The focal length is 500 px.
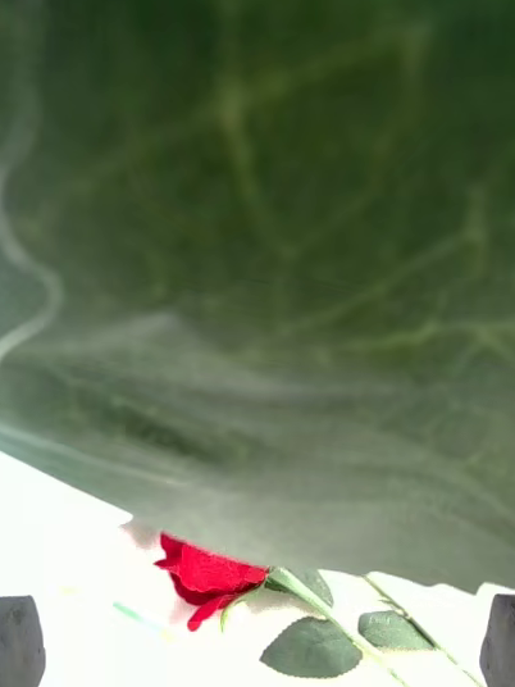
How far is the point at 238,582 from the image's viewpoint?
25.8cm

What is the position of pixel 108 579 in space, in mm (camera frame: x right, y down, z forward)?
(-82, 130, 271)

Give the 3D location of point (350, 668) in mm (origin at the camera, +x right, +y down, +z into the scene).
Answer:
(52, 183, 273)

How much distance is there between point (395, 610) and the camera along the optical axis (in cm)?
31.1

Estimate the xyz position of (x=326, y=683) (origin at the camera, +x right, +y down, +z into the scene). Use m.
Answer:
(0.037, 0.185, 0.263)

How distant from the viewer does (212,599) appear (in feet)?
0.863

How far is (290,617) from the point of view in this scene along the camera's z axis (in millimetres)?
287

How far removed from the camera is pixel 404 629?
0.302m

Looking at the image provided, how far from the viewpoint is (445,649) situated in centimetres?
30.1

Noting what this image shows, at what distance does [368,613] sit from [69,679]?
0.174 meters

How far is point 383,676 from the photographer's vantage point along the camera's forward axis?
0.906 ft

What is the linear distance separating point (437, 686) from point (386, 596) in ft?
0.180

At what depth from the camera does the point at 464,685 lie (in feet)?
0.943

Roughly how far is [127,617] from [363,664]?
13.6 centimetres

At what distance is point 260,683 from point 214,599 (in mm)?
49

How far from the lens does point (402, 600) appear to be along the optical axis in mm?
318

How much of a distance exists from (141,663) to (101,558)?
2.37 inches
